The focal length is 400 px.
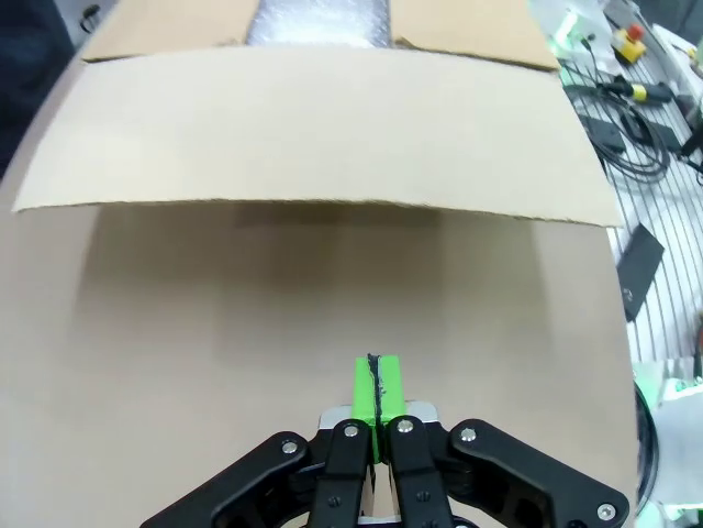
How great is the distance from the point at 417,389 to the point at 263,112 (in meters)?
0.188

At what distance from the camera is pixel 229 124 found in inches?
7.14

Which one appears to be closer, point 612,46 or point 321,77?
point 321,77

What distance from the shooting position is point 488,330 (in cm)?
26.4

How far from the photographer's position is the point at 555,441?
232mm

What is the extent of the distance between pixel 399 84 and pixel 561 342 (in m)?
0.212

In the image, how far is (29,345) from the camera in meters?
0.236

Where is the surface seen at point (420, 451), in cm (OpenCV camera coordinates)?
(1.8, 4.6, 9.2)

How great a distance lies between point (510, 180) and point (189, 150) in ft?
0.502

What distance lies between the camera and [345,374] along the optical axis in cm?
24.8

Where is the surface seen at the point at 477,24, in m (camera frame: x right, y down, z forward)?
(0.096, -0.183, 0.248)

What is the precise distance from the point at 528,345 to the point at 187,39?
12.67 inches

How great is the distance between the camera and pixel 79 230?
27.8 centimetres

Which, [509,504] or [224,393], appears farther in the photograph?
[224,393]

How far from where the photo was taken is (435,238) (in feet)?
0.954

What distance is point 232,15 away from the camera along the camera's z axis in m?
0.241

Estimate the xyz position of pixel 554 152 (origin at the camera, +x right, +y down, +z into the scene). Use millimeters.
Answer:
(110, -63, 189)

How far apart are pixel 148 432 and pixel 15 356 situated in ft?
0.460

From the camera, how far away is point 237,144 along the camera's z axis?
17.5 centimetres

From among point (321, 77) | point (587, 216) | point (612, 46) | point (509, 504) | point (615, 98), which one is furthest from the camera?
point (612, 46)

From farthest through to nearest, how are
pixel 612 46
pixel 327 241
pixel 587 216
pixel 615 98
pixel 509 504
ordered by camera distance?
pixel 612 46
pixel 615 98
pixel 327 241
pixel 587 216
pixel 509 504

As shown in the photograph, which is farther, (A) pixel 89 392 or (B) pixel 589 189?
(A) pixel 89 392

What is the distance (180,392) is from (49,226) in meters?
0.198
